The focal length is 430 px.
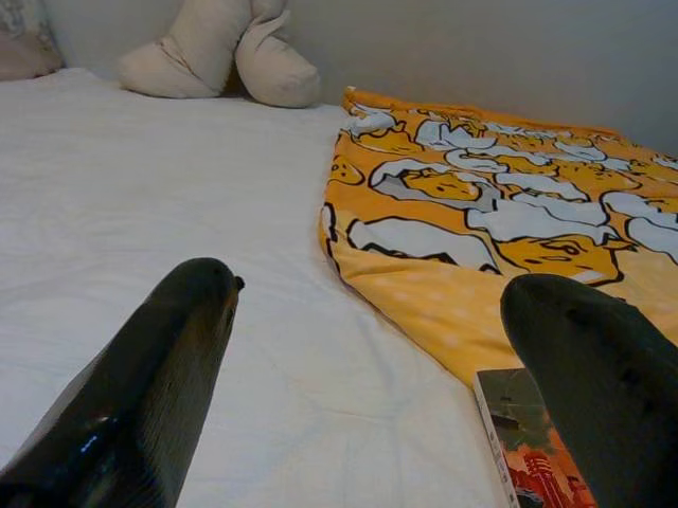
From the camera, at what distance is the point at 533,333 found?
3.57 inches

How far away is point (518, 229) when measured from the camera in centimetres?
49.0

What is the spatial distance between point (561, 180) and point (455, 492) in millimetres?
623

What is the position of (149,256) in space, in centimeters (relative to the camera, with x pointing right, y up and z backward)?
(-16.5, -0.7, -37.5)

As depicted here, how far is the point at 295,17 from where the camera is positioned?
1073 mm

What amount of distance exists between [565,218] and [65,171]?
0.623 metres

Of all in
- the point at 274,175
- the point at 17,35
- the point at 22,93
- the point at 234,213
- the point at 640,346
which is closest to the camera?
the point at 640,346

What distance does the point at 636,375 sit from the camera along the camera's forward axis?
0.063 meters

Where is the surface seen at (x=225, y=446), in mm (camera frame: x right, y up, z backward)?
(-58, -102, -221)

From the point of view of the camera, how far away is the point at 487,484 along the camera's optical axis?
0.214 meters

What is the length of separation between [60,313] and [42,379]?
0.062m

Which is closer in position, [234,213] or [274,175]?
[234,213]

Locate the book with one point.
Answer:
[523,450]

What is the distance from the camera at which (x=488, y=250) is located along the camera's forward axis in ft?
1.383

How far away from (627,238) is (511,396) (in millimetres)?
362

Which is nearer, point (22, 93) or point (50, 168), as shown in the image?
point (50, 168)

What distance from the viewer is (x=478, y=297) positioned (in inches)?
12.85

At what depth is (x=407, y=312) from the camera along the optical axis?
0.324 m
